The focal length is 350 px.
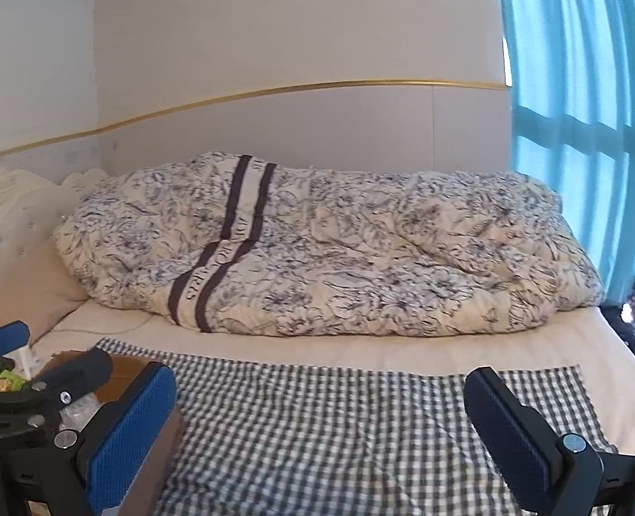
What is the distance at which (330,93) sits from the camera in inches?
51.49

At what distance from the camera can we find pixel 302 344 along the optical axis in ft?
2.367

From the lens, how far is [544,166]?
4.138 ft

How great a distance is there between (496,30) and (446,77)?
1.077ft

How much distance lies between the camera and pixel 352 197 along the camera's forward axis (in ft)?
3.431

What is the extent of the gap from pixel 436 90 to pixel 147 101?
53.97 inches

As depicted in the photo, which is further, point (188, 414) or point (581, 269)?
point (581, 269)

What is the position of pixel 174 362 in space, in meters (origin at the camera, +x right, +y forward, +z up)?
(-0.309, 0.679, -0.222)

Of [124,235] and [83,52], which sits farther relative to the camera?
[83,52]

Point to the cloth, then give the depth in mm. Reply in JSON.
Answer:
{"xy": [366, 439], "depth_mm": 467}

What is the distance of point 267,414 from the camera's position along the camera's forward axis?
533mm

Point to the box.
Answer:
[153, 451]

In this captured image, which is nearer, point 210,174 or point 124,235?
point 124,235

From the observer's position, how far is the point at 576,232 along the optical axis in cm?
131.9

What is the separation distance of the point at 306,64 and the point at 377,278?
1.006 meters

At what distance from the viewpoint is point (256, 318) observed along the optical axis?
755 millimetres

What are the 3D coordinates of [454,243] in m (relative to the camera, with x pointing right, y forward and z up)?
(0.335, 0.808, 0.037)

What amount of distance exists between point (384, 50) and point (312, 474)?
1404 millimetres

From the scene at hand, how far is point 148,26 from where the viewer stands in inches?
52.92
